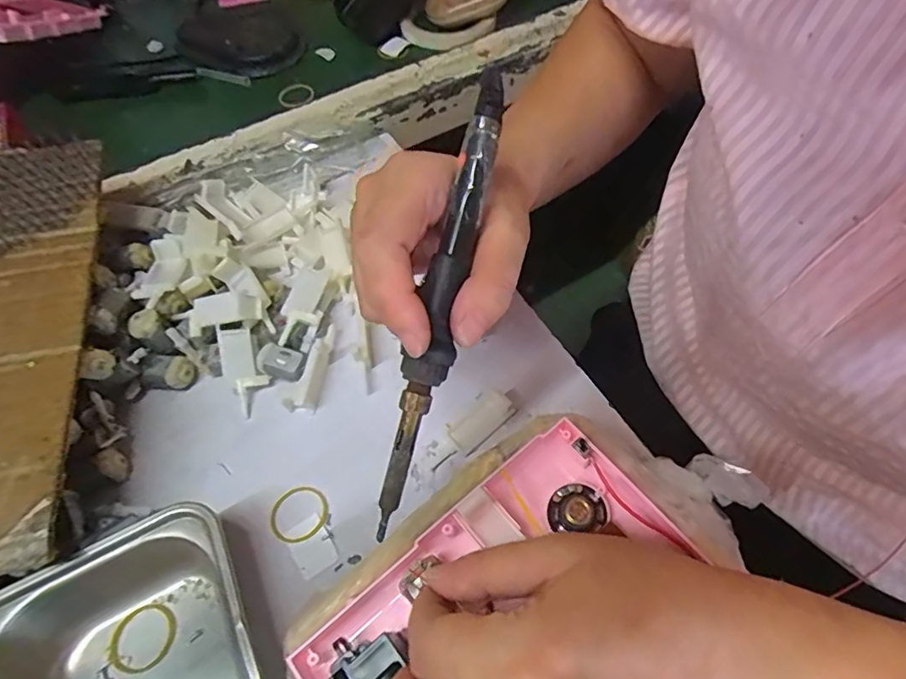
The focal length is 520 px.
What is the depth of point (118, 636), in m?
0.254
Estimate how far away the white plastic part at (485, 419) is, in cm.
31.0
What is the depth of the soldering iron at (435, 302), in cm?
21.1
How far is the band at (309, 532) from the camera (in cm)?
28.6
